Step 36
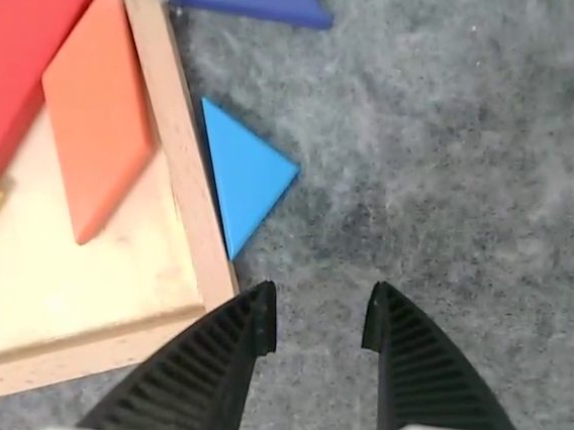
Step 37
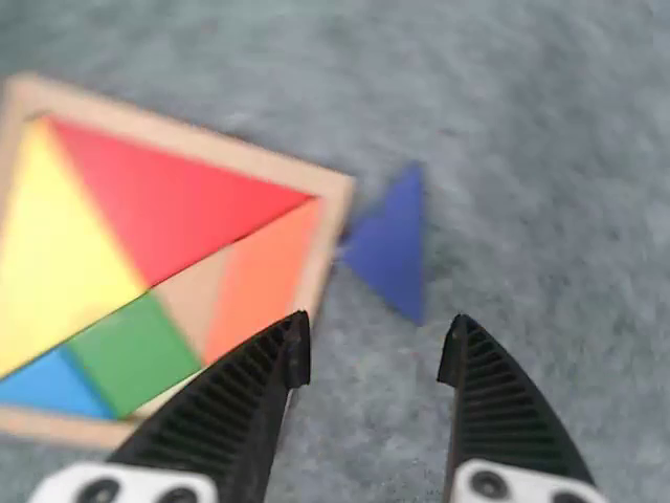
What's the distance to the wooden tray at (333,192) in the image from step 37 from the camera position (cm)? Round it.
The depth is 19 cm.
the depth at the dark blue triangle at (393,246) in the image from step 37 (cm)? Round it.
Roughly 19 cm from the viewpoint.
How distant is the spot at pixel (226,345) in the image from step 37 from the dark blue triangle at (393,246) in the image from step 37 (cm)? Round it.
Approximately 8 cm.
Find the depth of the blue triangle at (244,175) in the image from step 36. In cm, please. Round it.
Estimated at 14 cm.
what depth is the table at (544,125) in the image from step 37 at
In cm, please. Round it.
Roughly 20 cm.
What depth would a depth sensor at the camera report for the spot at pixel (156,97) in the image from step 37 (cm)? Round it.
Looks like 18 cm.
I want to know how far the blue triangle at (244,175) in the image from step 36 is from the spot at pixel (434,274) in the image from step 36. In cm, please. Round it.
Approximately 7 cm.
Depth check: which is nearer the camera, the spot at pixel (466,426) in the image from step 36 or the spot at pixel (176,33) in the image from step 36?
The closer one is the spot at pixel (466,426) in the image from step 36.
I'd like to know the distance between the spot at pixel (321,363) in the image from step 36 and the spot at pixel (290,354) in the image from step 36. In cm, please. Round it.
They're about 1 cm apart.
